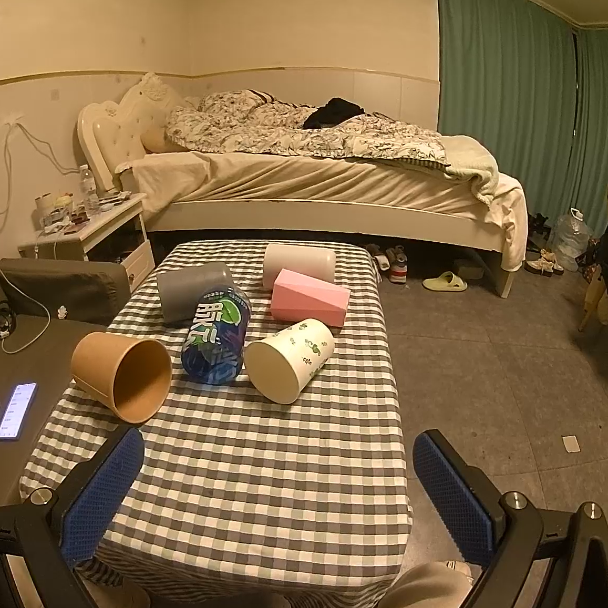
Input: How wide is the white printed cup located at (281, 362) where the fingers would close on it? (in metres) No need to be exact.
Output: Roughly 0.06 m
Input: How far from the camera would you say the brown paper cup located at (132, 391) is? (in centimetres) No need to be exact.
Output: Roughly 35 cm
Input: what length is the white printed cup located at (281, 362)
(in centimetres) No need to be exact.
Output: Roughly 10 cm
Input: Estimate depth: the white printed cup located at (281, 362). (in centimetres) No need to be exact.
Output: Roughly 30 cm
